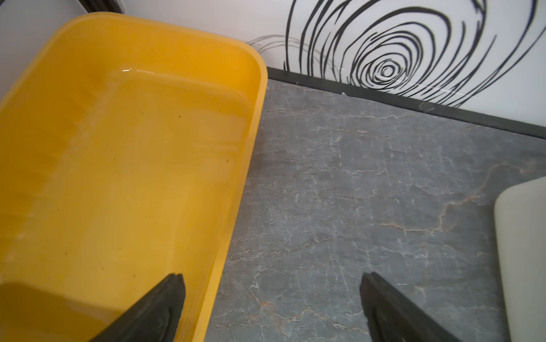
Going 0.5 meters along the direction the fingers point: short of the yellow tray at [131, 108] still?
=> No.
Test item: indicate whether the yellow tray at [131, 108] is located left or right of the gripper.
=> left
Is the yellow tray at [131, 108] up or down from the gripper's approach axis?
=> Up.
